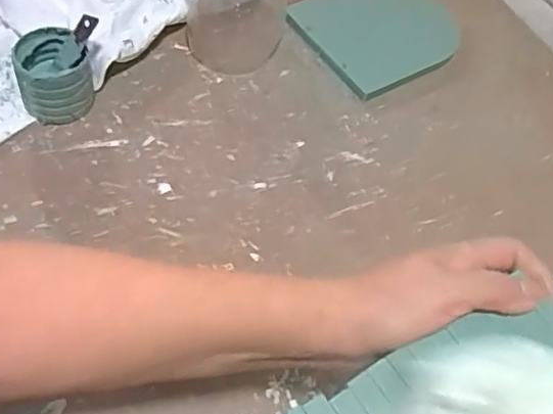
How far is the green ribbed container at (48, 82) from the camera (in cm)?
53.2
